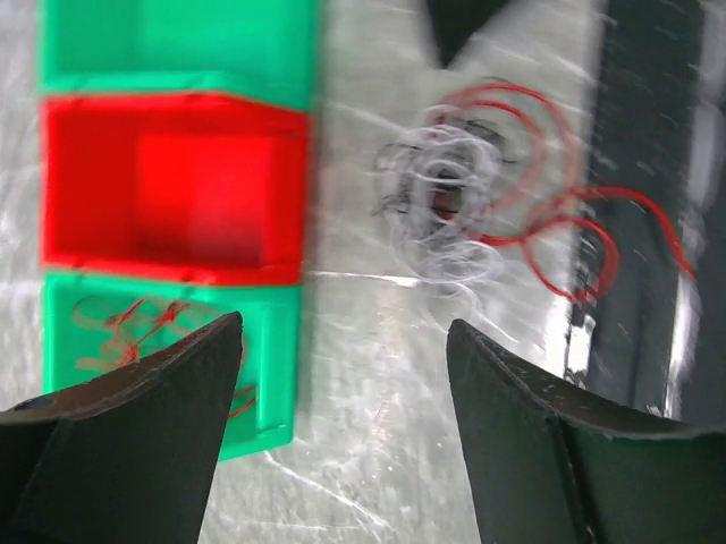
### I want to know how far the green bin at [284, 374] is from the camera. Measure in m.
Roughly 0.323 m

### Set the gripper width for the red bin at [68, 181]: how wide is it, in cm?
Roughly 11.7 cm

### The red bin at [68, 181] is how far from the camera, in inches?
Roughly 12.6 in

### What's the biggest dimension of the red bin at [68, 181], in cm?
Roughly 18.3 cm

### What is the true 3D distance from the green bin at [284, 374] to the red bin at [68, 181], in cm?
Roughly 21.1 cm

